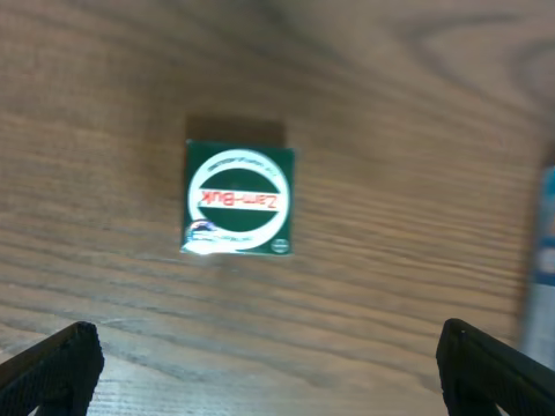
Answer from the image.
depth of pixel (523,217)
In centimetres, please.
~29.1 cm
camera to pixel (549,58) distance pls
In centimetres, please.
~30.2 cm
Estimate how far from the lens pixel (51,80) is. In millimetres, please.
~212 mm
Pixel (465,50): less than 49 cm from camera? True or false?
true
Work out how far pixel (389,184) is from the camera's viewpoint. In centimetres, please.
~26.3 cm
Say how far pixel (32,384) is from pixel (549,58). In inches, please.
~15.0 in
